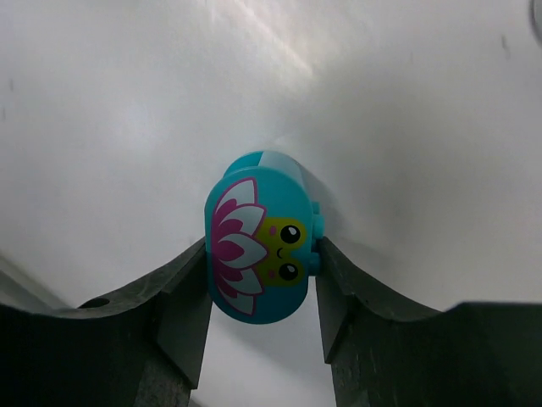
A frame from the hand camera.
**Question:** What is the depth value of point 517,175?
**Answer:** About 13.9 cm.

**Question:** How far does point 191,337 sit from point 470,75?
**Answer:** About 14.2 cm.

**Question:** Please report the distance between the lens and point 191,337.
**Answer:** About 10.4 cm.

**Question:** Which has the larger distance to the camera, point 246,109 or point 345,362?
**Answer:** Point 246,109.

**Question:** What's the distance to point 470,75 from the camera position?
**Answer:** About 13.1 cm.

**Question:** what is distance of point 203,240 to the camera
**Answer:** About 13.5 cm.

**Question:** For this image, determine the depth of point 342,183.
**Answer:** About 15.1 cm.

